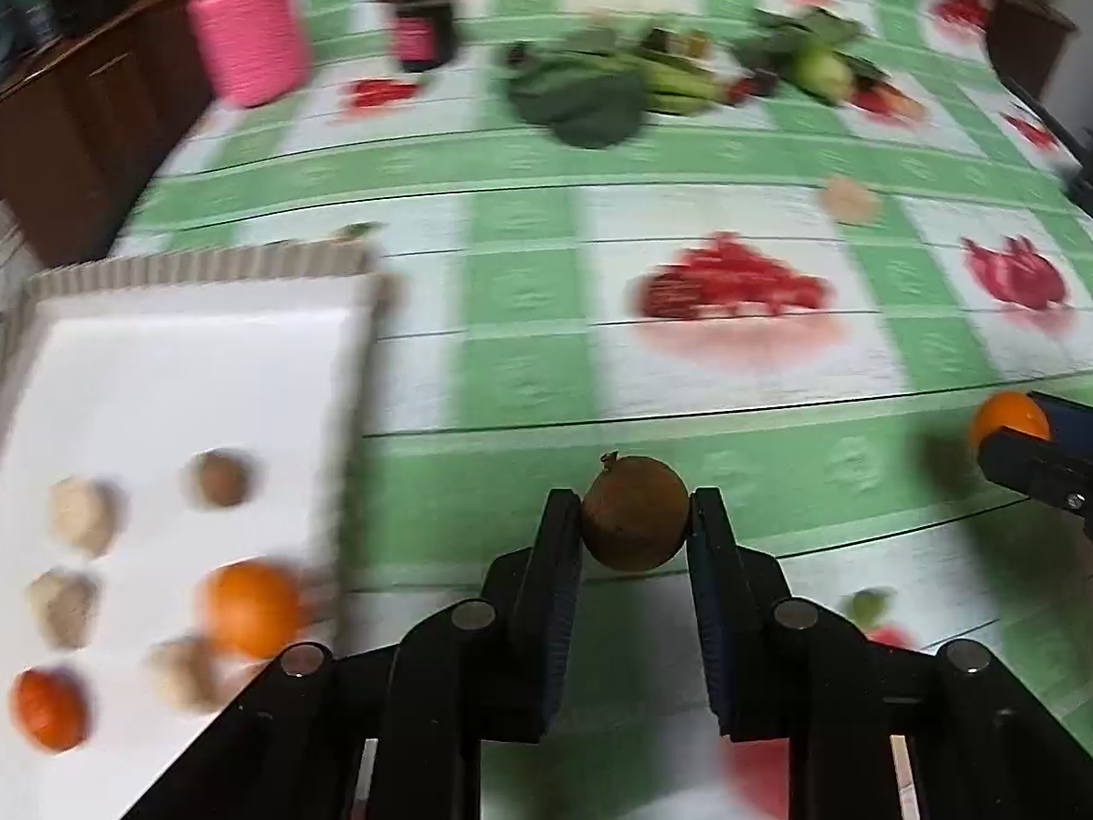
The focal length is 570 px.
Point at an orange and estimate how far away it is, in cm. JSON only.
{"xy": [1005, 421], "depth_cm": 15.9}
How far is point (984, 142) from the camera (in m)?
0.391
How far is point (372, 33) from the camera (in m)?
0.418
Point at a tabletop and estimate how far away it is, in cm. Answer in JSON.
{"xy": [847, 494], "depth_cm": 20.2}
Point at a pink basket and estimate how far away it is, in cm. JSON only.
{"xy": [254, 40], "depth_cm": 29.8}
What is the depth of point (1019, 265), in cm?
29.8
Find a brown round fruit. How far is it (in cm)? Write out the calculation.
Position in the image: (635, 512)
Edges: (636, 455), (636, 574)
Apparent size = 574 - 455 = 119 px
Real size ≈ 2.5 cm
Distance = focal length · real size / apparent size = 570 · 2.5 / 119 = 12.0 cm
